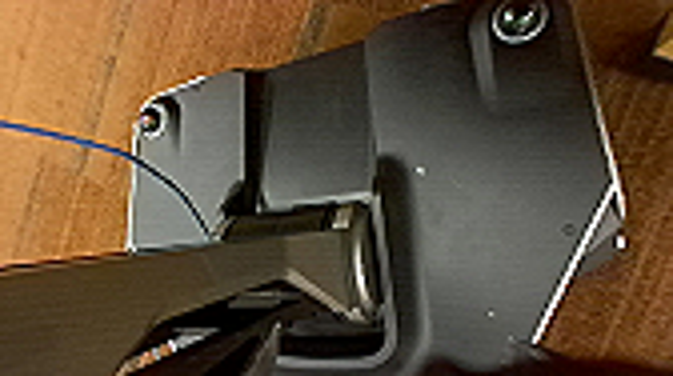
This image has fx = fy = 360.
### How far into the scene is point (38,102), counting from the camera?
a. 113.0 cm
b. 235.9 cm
a. 113.0 cm

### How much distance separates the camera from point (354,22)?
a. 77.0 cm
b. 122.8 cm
a. 77.0 cm

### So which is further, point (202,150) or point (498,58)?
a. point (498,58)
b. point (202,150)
b. point (202,150)

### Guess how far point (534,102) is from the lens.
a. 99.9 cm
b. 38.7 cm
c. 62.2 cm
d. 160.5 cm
b. 38.7 cm

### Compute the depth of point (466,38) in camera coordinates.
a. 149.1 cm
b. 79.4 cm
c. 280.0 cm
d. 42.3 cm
d. 42.3 cm

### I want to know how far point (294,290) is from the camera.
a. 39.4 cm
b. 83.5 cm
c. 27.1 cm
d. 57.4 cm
c. 27.1 cm

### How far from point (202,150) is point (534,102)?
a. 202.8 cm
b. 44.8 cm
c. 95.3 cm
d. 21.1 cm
b. 44.8 cm

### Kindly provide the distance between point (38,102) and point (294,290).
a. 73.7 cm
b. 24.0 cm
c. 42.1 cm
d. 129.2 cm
d. 129.2 cm

